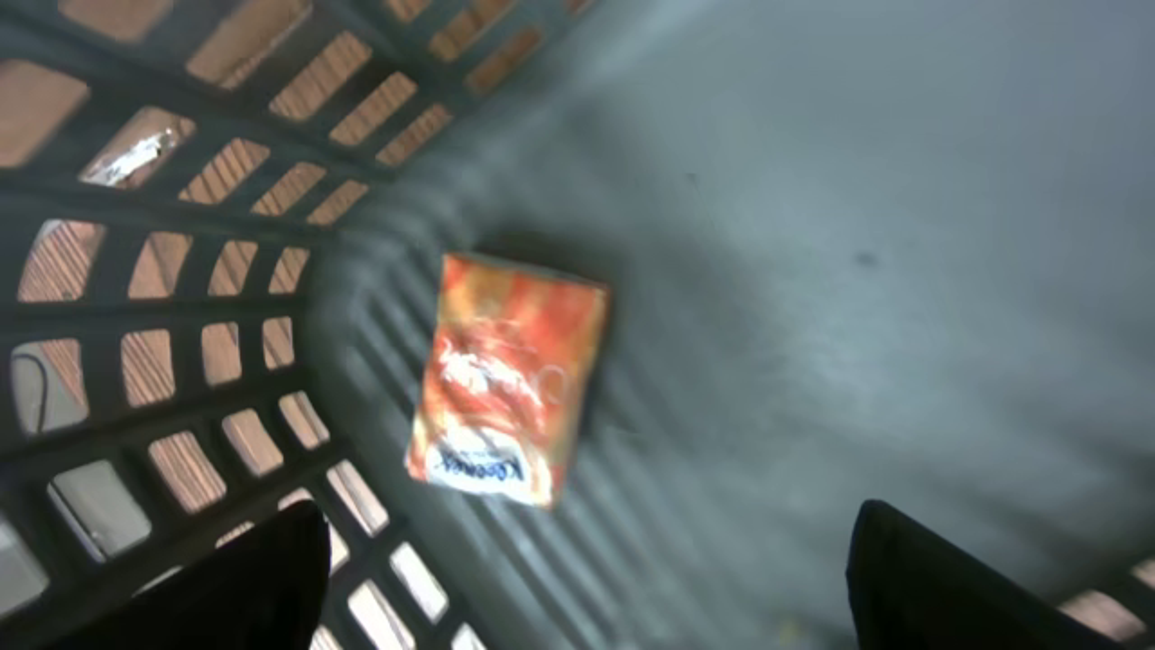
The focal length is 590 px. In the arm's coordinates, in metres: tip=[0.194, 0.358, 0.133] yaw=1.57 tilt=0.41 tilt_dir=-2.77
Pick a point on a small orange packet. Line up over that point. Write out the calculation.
Small orange packet: at (518, 313)
Going straight down, the gripper lands at: (628, 400)
Error right in the picture ≈ -0.029 m
Error up in the picture ≈ 0.031 m
Picture right, in the arm's axes = (cos(yaw), sin(yaw)) = (cos(1.57), sin(1.57)) = (0.001, 1.000)
Picture up, in the arm's axes = (-sin(yaw), cos(yaw)) = (-1.000, 0.001)
Move = error right · picture right + error up · picture up = -0.029 · (0.001, 1.000) + 0.031 · (-1.000, 0.001) = (-0.031, -0.029) m
Goal = tip + move = (0.194, 0.358) + (-0.031, -0.029) = (0.163, 0.329) m
Length of the move = √((-0.031)² + (-0.029)²) = 0.042 m
Lined up before the move (within 0.02 m)? 0.042 ≥ 0.02, so no
